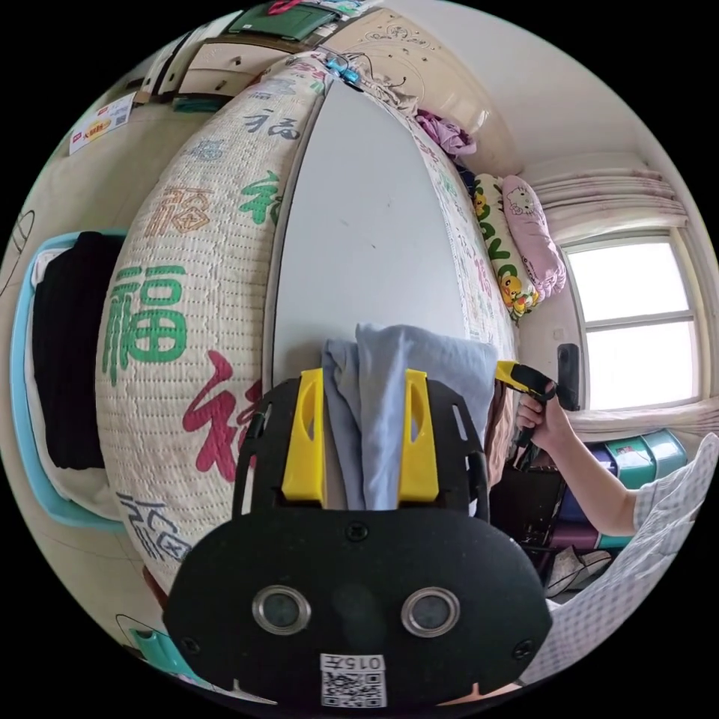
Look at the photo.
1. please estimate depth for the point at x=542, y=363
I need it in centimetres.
109.9
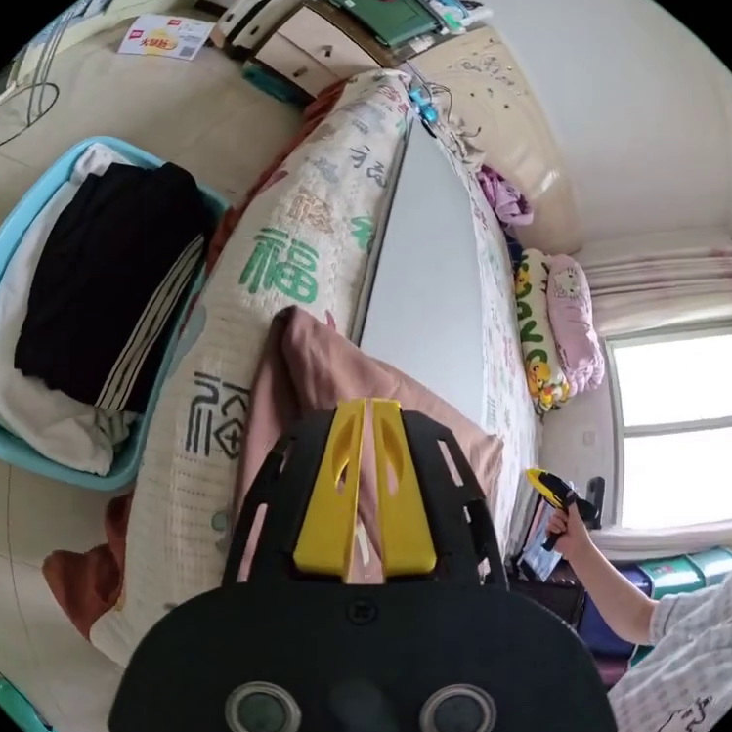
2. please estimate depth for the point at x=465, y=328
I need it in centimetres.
55.5
